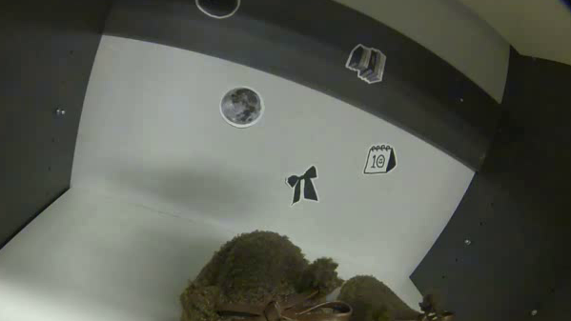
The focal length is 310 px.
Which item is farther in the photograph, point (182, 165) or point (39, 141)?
point (182, 165)

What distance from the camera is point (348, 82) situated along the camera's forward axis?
1.102 feet

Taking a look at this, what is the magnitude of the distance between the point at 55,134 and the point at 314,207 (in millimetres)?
316

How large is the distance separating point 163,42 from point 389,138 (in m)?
0.286

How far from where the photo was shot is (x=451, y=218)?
42.0 cm

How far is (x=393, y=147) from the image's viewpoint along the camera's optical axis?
1.223 feet

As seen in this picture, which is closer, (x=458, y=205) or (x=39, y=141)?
(x=39, y=141)

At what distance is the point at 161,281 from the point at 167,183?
14.8 centimetres

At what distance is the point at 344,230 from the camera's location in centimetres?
40.7

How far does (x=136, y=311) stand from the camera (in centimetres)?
18.2

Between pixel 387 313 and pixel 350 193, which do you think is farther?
pixel 350 193

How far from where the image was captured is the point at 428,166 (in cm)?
39.2

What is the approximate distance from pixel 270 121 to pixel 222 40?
4.45 inches

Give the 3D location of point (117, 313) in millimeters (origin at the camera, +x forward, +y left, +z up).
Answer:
(171, 119, -127)

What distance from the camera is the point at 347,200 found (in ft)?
1.280

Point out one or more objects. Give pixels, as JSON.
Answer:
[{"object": "ribbon bow", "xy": [262, 316]}]

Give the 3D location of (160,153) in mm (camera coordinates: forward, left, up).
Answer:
(328, 141, 12)

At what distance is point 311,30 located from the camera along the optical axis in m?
0.308
